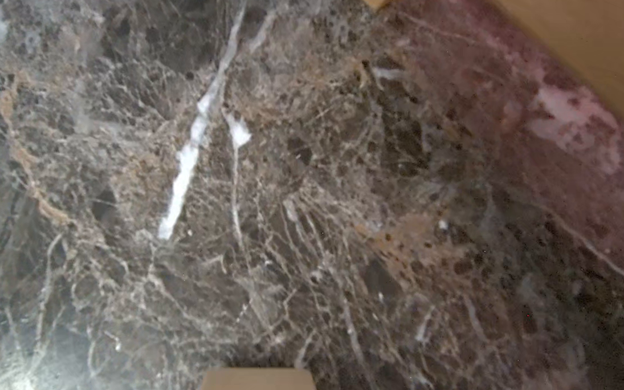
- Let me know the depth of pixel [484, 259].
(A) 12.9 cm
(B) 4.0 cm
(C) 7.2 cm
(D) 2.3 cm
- (A)
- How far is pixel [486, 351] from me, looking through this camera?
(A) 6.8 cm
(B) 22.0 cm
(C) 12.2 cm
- (C)
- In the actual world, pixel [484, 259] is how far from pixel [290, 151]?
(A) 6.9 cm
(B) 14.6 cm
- (A)
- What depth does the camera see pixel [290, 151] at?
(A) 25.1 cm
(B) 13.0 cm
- (B)
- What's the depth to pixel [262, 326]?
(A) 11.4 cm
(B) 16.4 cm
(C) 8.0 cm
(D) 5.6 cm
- (A)
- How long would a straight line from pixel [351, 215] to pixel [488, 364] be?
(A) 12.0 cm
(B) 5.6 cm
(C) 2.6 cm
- (B)
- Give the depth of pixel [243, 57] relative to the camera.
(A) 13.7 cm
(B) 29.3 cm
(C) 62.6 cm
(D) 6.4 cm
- (A)
